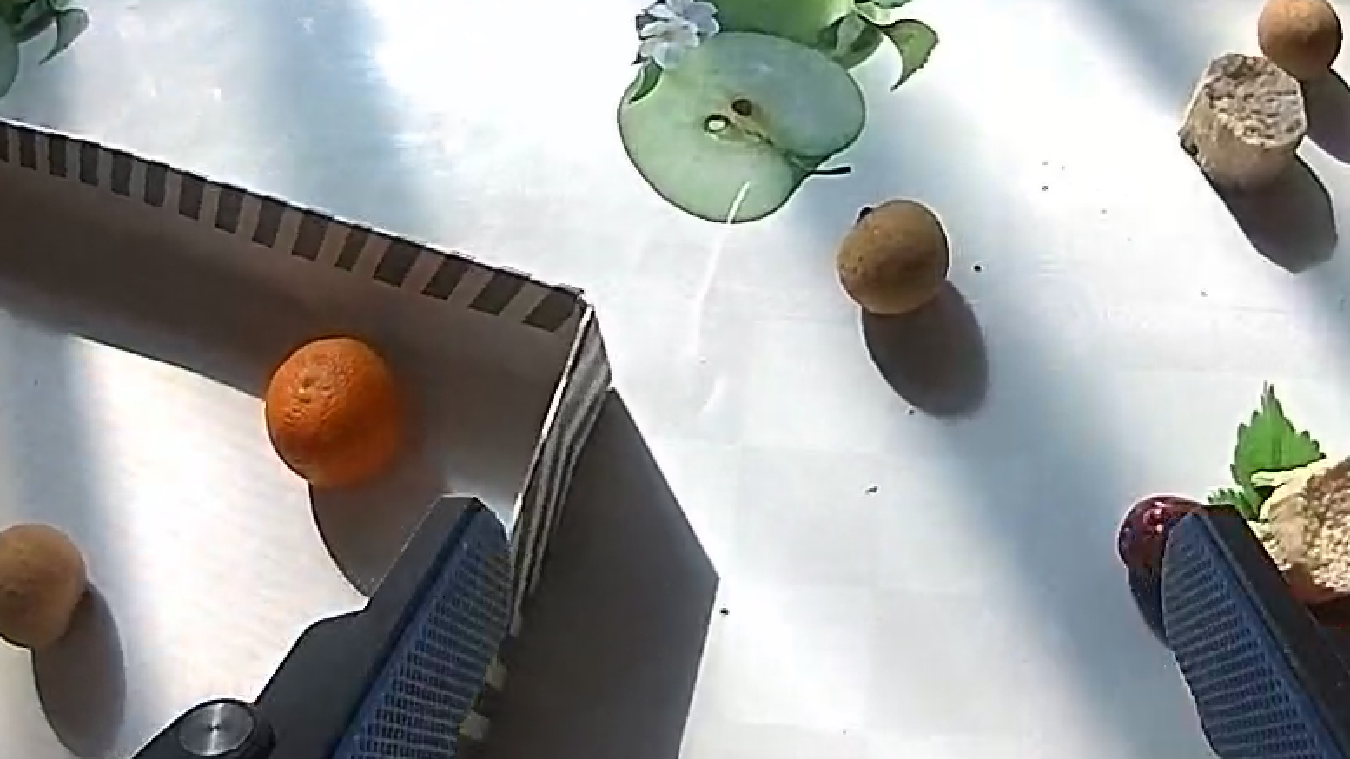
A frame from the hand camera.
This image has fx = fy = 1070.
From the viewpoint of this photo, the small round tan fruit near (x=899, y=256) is 22 centimeters away.
